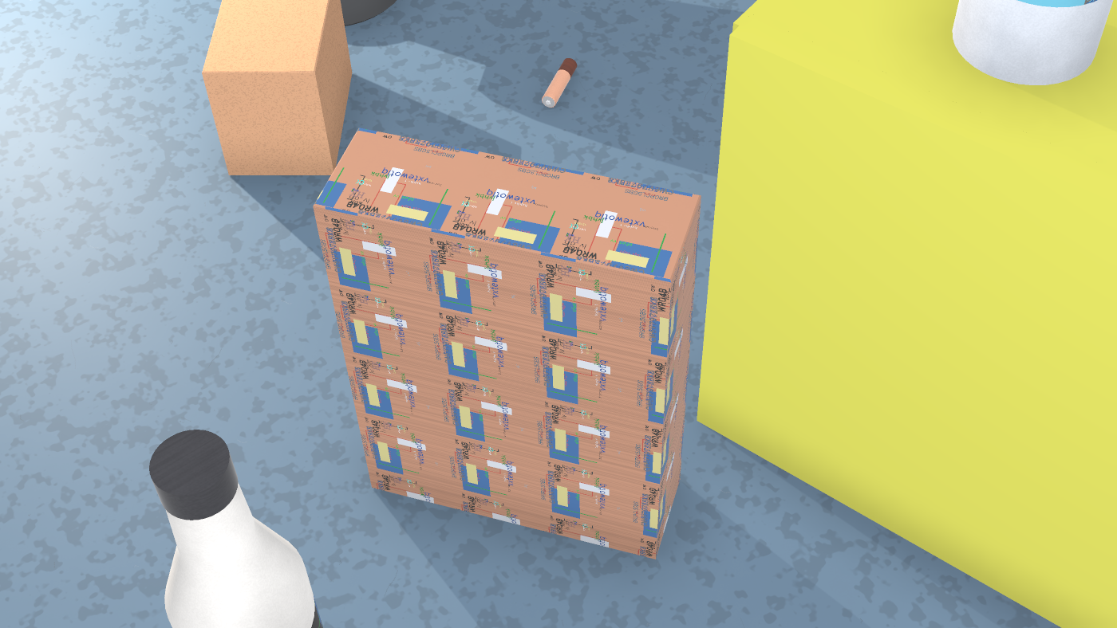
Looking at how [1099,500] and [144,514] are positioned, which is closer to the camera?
[1099,500]

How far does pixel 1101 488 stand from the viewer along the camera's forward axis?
667 mm

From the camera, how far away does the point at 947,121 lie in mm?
592

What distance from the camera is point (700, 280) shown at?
2.998 ft

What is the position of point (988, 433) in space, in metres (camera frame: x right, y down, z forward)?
(0.204, 0.057, 0.691)

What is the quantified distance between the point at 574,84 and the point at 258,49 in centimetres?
23.0

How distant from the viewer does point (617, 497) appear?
74.9 cm

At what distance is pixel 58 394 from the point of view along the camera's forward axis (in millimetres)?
865

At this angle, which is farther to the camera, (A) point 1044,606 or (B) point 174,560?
(A) point 1044,606

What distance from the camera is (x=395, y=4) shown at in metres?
1.10

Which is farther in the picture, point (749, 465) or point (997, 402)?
point (749, 465)

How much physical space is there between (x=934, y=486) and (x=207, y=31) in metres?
0.64

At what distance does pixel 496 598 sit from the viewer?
2.526 ft

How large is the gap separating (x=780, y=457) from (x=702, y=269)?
15.5 centimetres

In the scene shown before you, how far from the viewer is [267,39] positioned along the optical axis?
36.84 inches

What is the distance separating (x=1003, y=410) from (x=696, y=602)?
19.4cm

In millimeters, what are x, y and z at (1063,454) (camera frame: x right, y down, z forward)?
(231, 64, 668)
